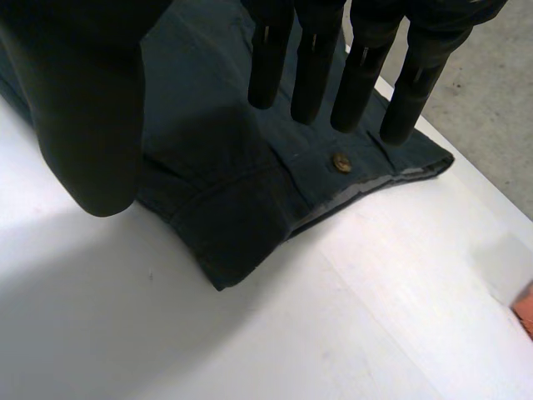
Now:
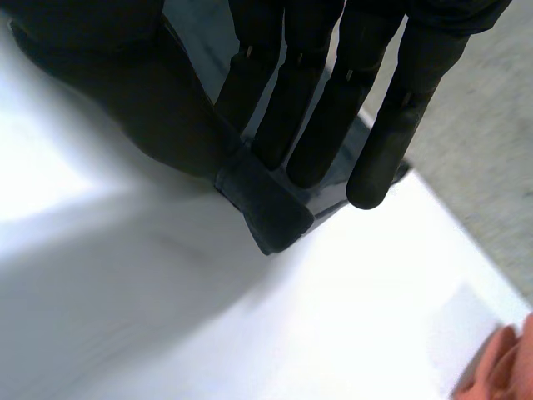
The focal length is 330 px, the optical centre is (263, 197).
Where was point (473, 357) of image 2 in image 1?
[525, 286]
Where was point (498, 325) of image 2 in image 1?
out of view
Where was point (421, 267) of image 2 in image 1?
[470, 217]
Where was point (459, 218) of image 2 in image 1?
[497, 185]
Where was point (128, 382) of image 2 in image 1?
[297, 254]
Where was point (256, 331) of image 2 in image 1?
[361, 239]
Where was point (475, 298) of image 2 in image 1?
[521, 247]
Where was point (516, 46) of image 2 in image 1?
out of view
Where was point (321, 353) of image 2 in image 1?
[407, 260]
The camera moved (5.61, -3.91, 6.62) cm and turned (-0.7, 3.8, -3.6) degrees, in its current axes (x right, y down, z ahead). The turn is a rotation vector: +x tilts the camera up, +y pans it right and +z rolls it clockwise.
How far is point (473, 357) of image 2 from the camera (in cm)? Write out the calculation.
In image 1: (525, 286)
Lens distortion: small
Without the rotation = (525, 286) rotated by (0.7, -3.8, 3.6) degrees = (485, 292)
Shift in y = 292 - 357 = -65 px
Pixels from centre = 292 - 197 = 95 px
Depth = (focal length * move down - pixels from centre * move ahead) / shift = (330 * (-3.91) - 95 * 6.62) / (-65) = (-1290.3 - 628.9) / (-65) = -1919.2 / (-65) = 29.5 cm
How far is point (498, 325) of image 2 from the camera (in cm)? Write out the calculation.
In image 1: out of view, so can't triangulate
Depth by eye ≈ 38.3 cm
